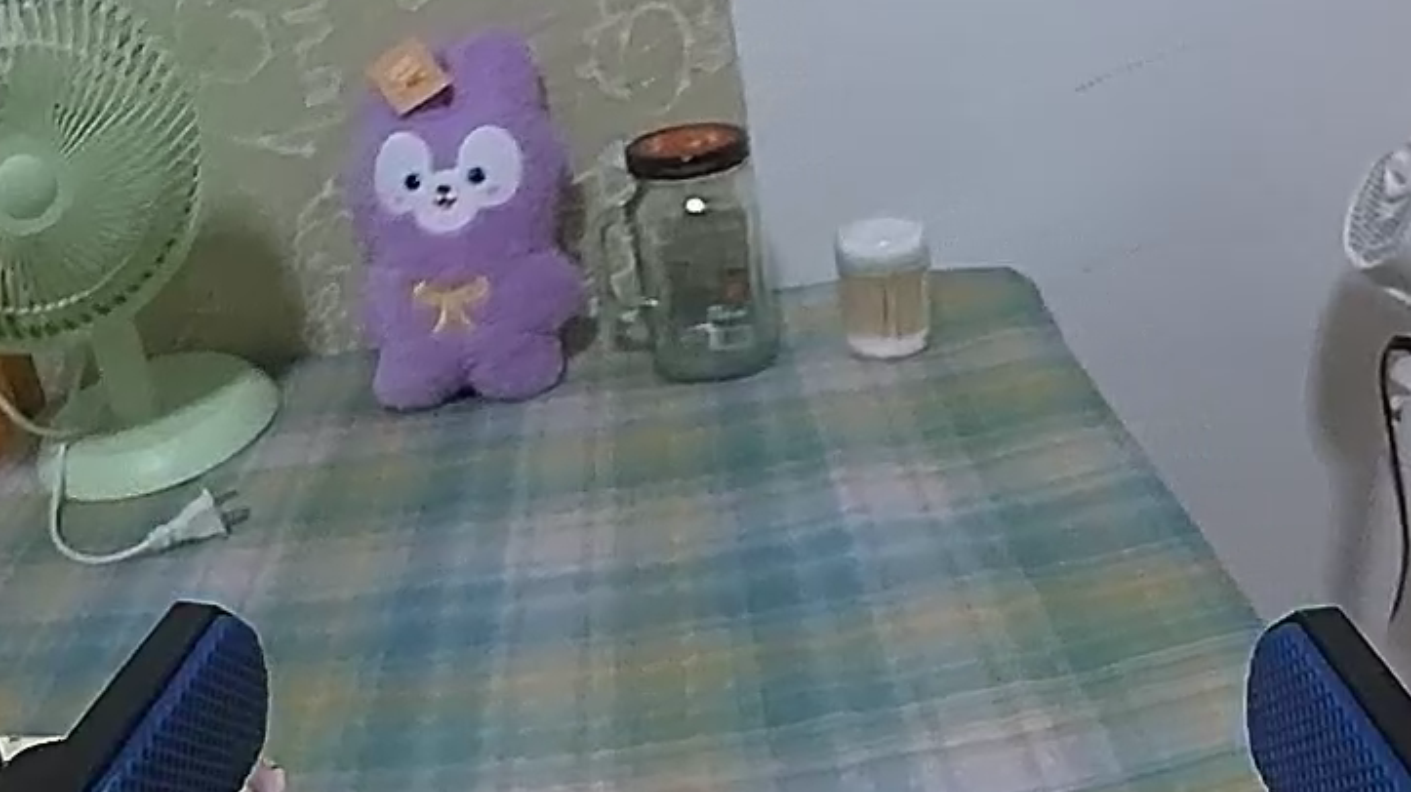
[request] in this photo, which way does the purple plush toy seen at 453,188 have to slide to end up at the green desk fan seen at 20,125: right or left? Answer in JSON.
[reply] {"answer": "left"}
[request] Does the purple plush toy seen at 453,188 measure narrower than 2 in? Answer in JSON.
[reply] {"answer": false}
